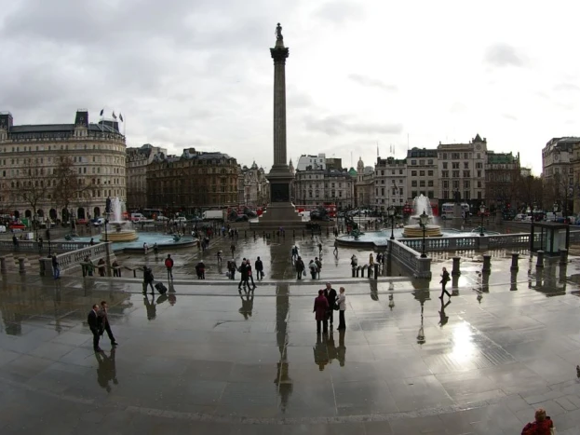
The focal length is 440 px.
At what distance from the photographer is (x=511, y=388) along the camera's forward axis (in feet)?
32.3

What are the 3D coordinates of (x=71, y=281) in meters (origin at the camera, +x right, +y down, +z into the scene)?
(-11.23, 3.30, 22.74)

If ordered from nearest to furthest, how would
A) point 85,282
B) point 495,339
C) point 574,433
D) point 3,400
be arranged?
point 574,433
point 3,400
point 495,339
point 85,282

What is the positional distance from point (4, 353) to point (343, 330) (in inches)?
389

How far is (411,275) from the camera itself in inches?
900

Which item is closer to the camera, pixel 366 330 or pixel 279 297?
pixel 366 330

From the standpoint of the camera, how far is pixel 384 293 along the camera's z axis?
1861 cm

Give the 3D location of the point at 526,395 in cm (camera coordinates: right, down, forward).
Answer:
(515, 387, 956)

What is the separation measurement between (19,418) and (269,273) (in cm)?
1942

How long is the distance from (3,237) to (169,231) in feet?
63.4

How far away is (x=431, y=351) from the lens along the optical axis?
476 inches

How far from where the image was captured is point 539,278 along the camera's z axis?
2201 centimetres

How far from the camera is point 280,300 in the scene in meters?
18.1

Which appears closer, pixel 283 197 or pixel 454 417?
pixel 454 417

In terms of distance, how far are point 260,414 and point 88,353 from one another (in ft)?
20.2

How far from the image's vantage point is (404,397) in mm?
9504

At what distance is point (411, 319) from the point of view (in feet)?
49.5

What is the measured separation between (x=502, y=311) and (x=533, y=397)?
269 inches

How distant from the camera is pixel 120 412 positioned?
362 inches

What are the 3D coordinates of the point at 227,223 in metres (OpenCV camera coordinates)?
(-9.51, 0.87, 67.45)

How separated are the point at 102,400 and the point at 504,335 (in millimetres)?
11136

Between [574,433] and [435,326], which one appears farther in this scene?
[435,326]

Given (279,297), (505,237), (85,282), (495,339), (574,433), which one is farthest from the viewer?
(505,237)
